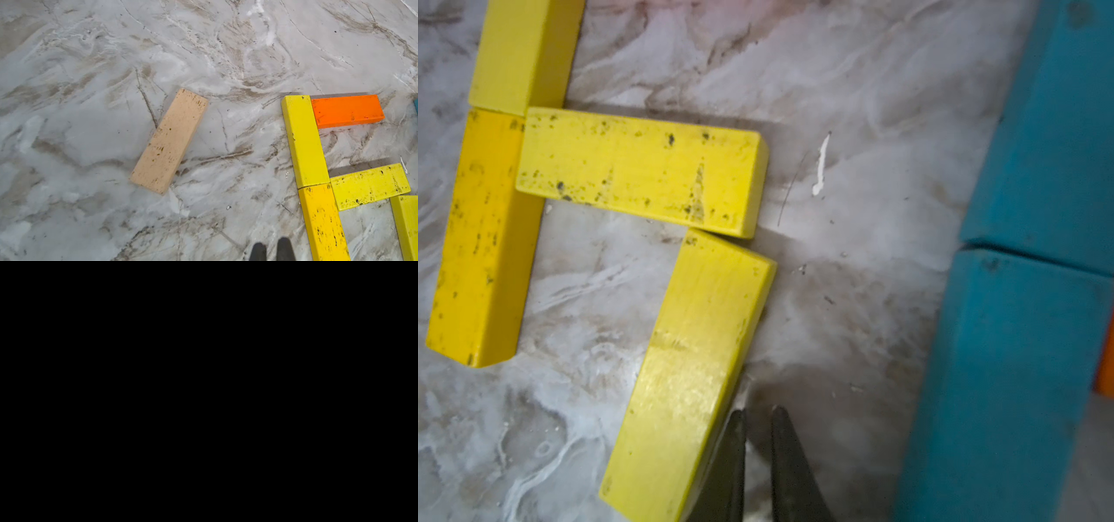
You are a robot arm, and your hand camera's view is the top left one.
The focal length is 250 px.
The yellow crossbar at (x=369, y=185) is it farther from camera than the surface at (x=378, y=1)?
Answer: no
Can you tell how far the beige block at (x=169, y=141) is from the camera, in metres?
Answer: 0.227 metres
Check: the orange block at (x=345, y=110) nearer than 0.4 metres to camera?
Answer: yes
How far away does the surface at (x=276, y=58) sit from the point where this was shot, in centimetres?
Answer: 28.1 centimetres
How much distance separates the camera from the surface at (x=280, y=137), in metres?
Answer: 0.249 metres
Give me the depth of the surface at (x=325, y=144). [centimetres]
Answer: 25.0 centimetres
